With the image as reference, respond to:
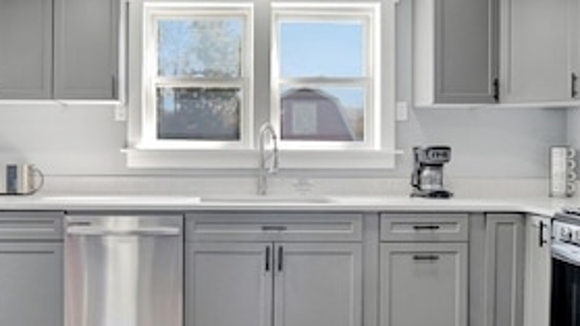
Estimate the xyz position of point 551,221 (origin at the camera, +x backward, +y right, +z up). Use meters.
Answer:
(-3.23, 1.19, -0.27)

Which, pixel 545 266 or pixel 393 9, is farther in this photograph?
pixel 393 9

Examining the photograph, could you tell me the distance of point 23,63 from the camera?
3.49 meters

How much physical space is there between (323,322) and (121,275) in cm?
108

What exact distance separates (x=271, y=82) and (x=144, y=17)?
2.91ft

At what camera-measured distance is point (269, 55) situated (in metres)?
4.04

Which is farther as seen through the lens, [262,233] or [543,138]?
[543,138]

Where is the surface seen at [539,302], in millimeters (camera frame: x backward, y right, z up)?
(-3478, 1220, -691)

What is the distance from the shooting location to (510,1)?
3780 mm

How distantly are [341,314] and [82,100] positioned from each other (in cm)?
184

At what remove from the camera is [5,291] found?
3233 mm

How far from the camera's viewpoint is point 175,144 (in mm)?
4030

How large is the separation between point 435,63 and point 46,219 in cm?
233

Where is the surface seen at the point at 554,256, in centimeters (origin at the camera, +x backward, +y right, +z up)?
(-318, 118, -42)

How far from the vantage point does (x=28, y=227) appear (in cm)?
325

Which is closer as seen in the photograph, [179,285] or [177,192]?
[179,285]

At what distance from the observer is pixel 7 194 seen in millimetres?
3636

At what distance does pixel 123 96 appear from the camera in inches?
150

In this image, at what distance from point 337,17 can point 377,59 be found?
1.19ft

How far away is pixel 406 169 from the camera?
4197 millimetres

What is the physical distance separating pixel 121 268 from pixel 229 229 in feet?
1.95
